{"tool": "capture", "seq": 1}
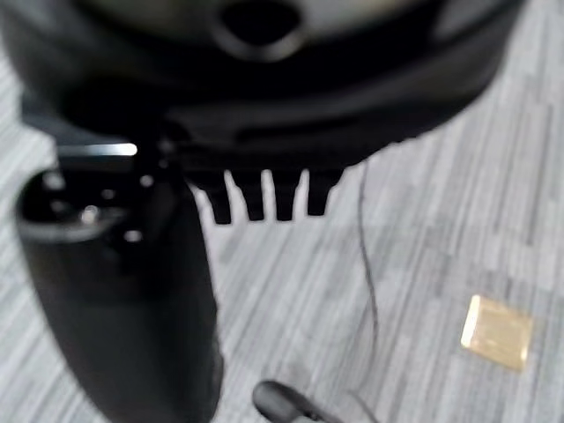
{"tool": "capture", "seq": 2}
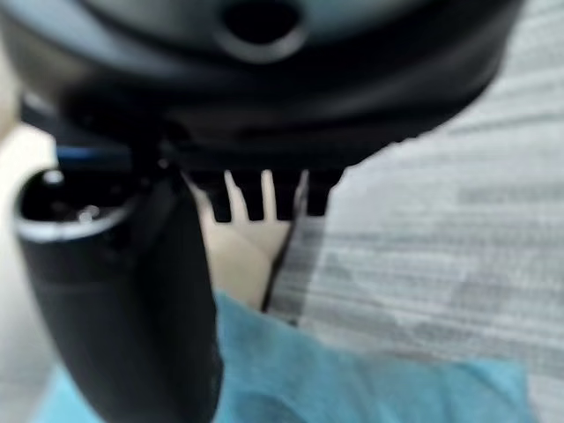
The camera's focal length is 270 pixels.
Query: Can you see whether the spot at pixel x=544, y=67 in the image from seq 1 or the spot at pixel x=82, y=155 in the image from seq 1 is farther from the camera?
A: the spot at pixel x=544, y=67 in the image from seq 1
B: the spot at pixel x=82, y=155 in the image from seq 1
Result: A: the spot at pixel x=544, y=67 in the image from seq 1
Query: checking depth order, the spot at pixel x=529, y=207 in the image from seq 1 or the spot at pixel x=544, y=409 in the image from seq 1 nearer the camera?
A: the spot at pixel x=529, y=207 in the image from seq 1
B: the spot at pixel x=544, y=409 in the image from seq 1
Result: B: the spot at pixel x=544, y=409 in the image from seq 1
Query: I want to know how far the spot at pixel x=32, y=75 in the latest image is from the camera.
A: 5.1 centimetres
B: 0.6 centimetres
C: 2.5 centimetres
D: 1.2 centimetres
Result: A: 5.1 centimetres
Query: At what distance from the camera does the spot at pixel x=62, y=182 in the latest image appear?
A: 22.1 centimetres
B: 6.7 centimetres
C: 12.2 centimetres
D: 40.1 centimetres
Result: B: 6.7 centimetres
